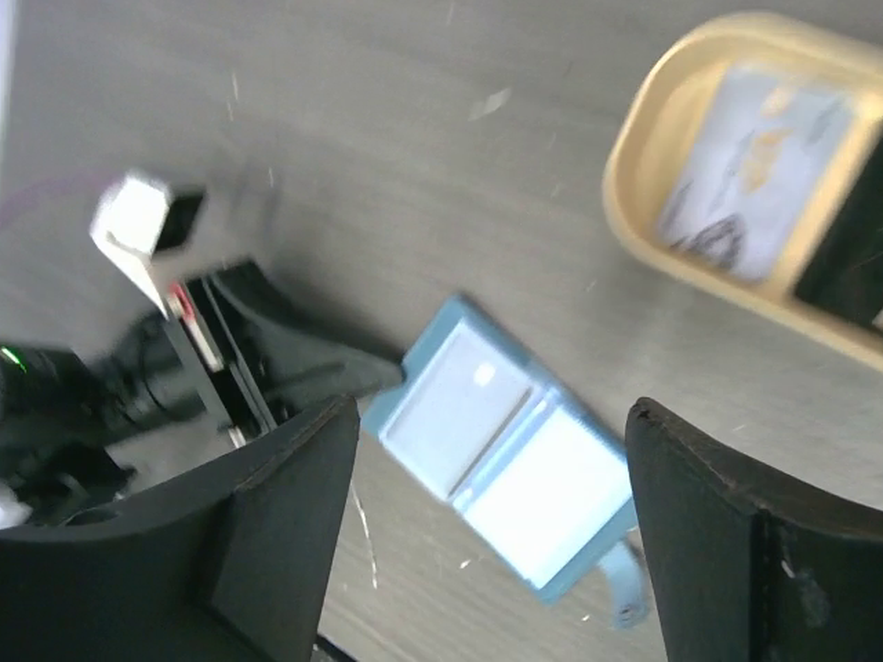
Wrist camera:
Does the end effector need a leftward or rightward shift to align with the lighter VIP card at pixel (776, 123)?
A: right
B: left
A
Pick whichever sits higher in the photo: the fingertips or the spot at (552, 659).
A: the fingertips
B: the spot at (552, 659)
A
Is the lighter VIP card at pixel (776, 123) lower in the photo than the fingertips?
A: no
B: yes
A
